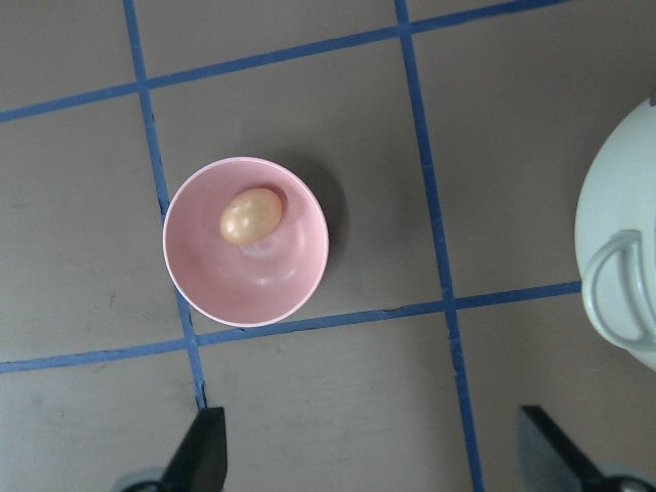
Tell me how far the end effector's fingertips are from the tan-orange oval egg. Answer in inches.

10.3in

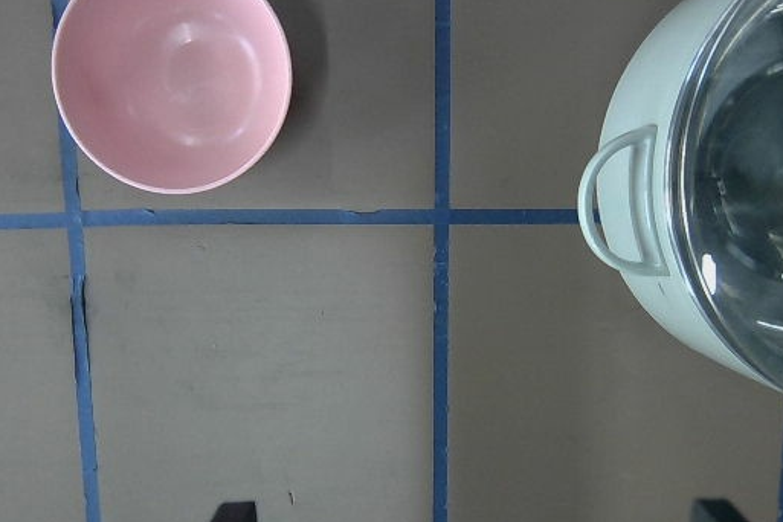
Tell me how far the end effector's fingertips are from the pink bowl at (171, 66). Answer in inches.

14.6in

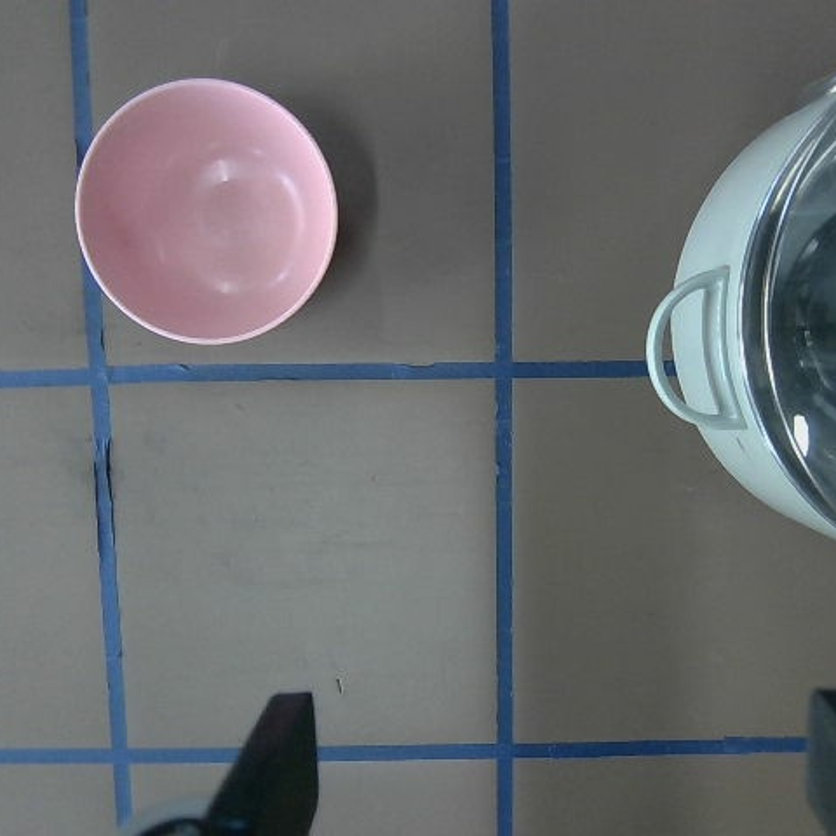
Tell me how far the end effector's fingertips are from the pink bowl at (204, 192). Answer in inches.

15.5in

